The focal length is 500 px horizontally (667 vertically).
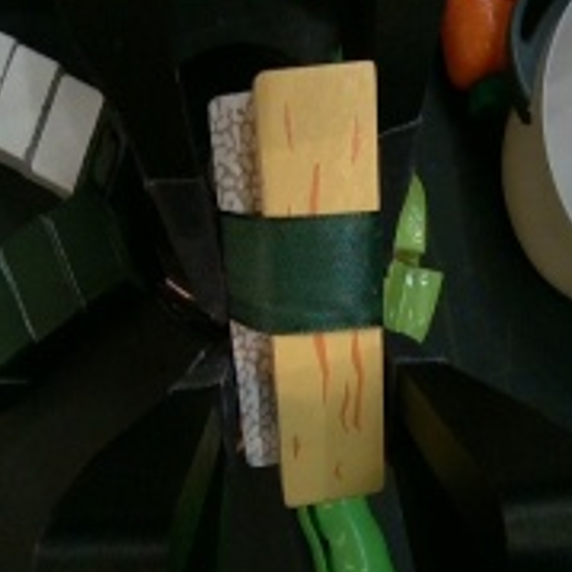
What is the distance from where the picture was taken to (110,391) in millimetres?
236

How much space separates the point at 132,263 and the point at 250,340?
12.1 cm

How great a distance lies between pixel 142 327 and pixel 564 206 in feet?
0.608

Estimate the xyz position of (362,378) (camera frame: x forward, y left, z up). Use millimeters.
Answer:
(113, -17, -16)

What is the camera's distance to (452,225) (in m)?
0.248

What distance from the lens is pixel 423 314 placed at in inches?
8.18

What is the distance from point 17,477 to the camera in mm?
229

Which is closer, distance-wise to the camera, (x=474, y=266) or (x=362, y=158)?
(x=362, y=158)

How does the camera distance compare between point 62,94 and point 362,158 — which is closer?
point 362,158

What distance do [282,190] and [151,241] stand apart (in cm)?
14.7

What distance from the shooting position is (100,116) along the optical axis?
21.3 centimetres

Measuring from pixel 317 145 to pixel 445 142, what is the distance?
6.67 inches

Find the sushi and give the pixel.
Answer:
(305,225)

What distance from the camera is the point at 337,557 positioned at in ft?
0.680

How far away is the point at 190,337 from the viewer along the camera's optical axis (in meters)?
0.240

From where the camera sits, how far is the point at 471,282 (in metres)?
0.244

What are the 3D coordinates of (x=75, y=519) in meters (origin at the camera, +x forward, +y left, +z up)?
(0.074, 0.032, -0.026)

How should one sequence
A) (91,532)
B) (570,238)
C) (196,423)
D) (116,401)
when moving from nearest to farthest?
(91,532), (196,423), (570,238), (116,401)
